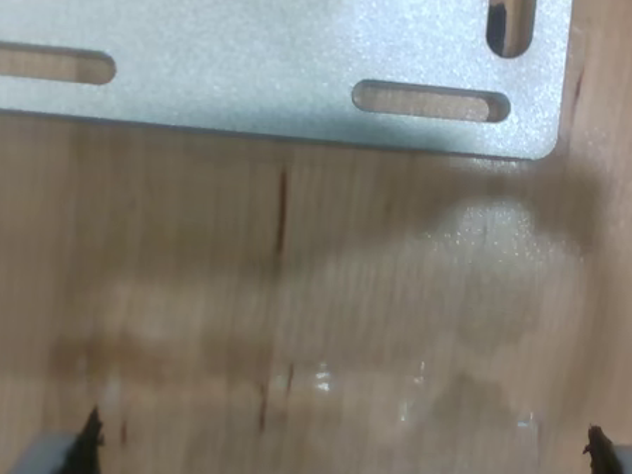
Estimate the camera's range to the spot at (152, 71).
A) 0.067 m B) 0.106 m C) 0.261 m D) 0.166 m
D)
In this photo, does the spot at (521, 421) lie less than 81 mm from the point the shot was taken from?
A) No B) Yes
A)
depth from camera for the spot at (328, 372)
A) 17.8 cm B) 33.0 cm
A)
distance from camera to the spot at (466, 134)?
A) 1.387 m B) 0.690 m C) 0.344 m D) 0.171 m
D)
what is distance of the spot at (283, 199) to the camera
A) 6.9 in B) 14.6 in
A)
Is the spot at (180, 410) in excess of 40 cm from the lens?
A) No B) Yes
A)
